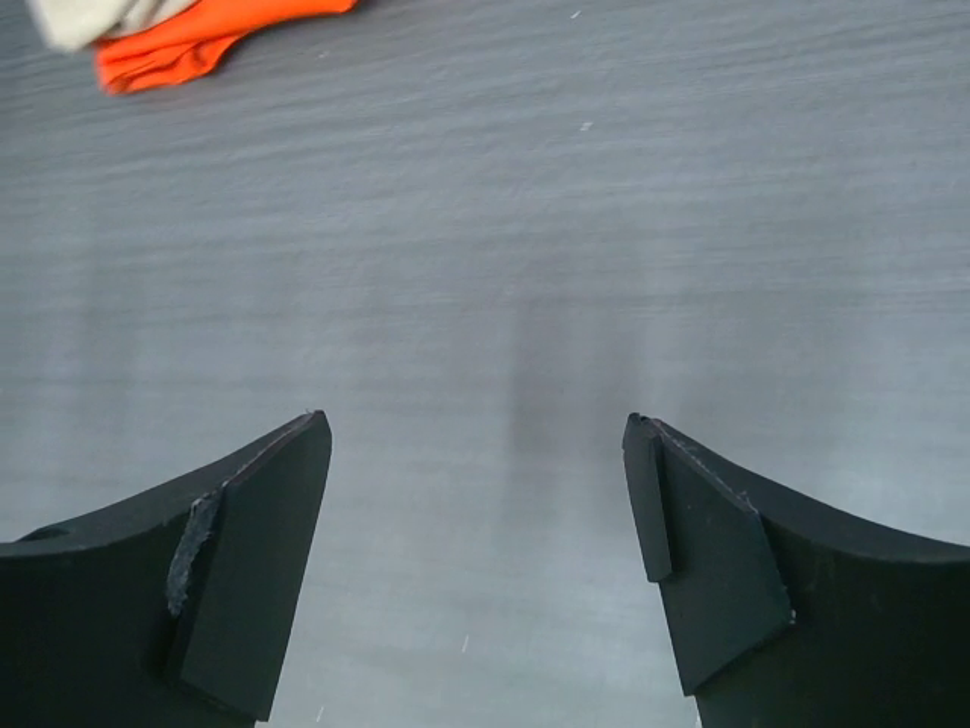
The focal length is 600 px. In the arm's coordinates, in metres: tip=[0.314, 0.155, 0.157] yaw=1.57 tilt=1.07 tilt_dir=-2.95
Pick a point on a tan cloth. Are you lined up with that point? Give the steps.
Tan cloth: pixel (68, 23)
Spot straight below the gripper: (582, 446)
Gap right in the picture ≈ -0.303 m
Gap up in the picture ≈ 0.260 m
Picture right, in the arm's axes = (cos(yaw), sin(yaw)) = (cos(1.57), sin(1.57)) = (0.001, 1.000)
Picture up, in the arm's axes = (-sin(yaw), cos(yaw)) = (-1.000, 0.001)
Move = gap right × picture right + gap up × picture up = -0.303 × (0.001, 1.000) + 0.260 × (-1.000, 0.001) = (-0.260, -0.303) m
New position = tip + move = (0.314, 0.155) + (-0.260, -0.303) = (0.054, -0.148) m
Distance to move = √((-0.260)² + (-0.303)²) = 0.399 m
Lined up (within 0.02 m)? 0.399 ≥ 0.02, so no
